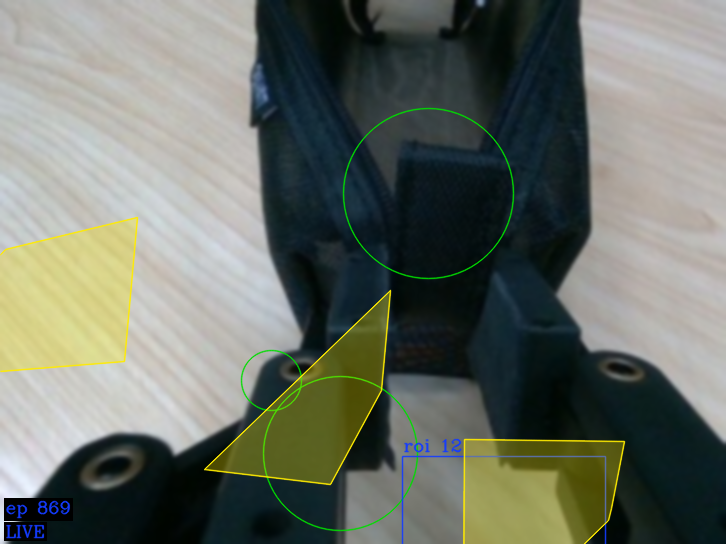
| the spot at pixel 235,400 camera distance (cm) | 15 |
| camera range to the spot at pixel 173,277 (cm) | 18 |
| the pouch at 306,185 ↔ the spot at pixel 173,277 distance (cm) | 10 |
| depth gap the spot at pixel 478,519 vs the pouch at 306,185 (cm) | 3 |
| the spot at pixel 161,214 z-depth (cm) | 20 |
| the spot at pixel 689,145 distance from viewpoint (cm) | 21 |
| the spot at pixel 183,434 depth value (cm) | 15 |
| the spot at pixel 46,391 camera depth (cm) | 16 |
